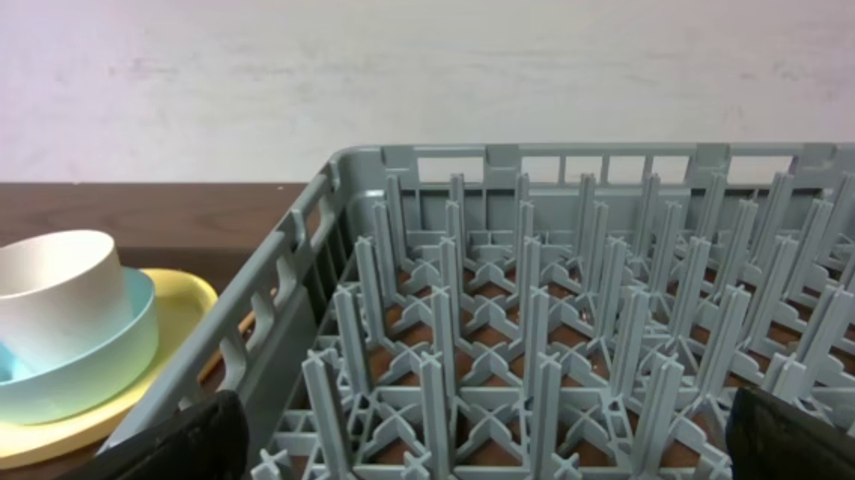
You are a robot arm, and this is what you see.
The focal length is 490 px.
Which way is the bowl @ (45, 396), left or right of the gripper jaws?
My answer: left.
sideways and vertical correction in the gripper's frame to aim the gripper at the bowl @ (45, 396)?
You'd move 250 millimeters left and 120 millimeters down.
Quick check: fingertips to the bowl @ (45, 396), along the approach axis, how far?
146 millimeters ahead.
